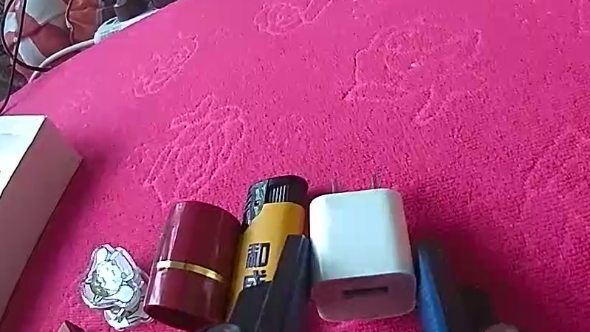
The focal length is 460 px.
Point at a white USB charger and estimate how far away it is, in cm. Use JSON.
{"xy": [356, 228], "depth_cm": 11.8}
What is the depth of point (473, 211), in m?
0.137
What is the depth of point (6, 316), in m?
0.191
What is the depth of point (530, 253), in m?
0.121
